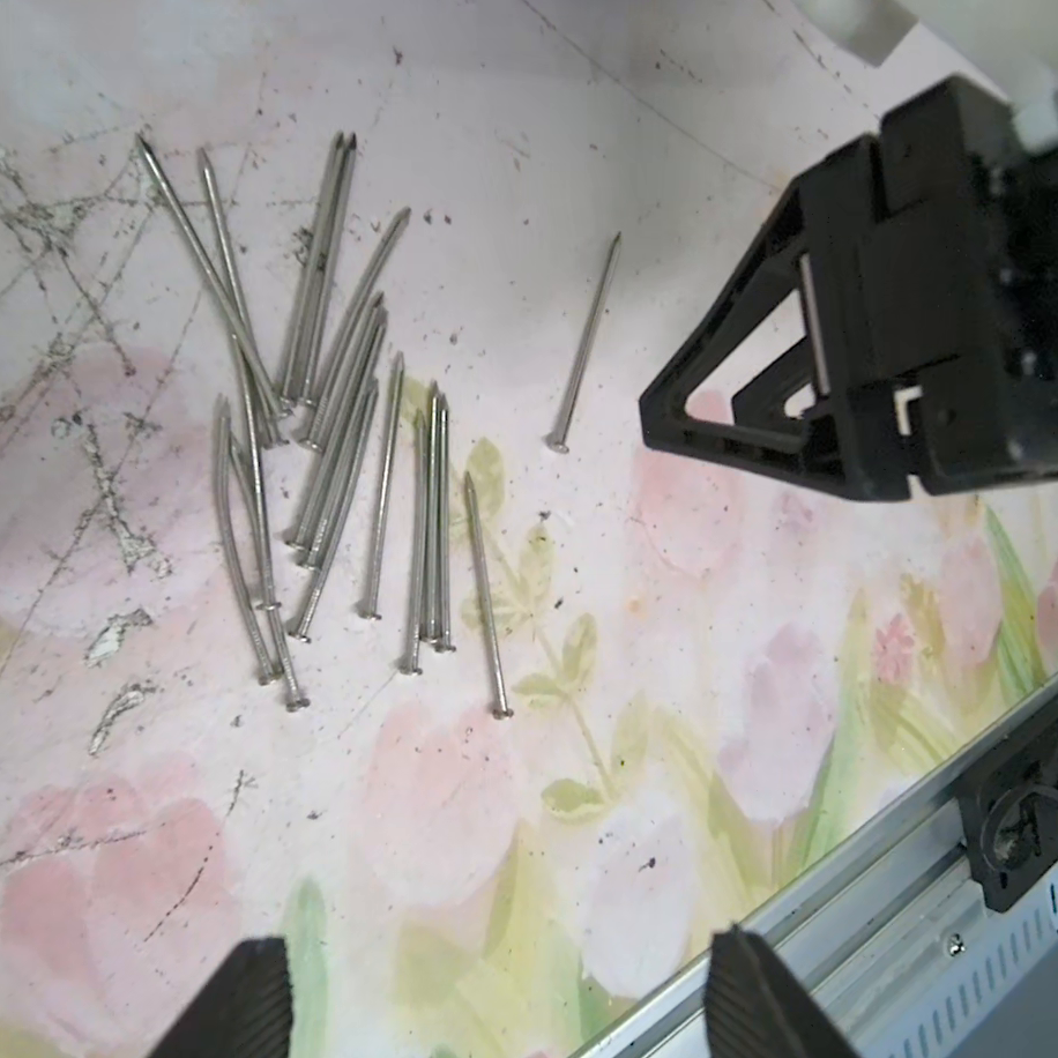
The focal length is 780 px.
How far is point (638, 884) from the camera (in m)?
0.29
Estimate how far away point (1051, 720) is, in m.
0.40
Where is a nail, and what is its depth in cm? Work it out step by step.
Position in the image: (563, 422)
Opposite edges: (554, 450), (605, 257)
Size in the image = √((605 − 554)² + (450 − 257)²) = 200 px
True size ≈ 6.6 cm
Distance = focal length × true size ÷ size in the image = 780 × 6.6 ÷ 200 = 25.7 cm
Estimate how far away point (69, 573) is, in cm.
19.7
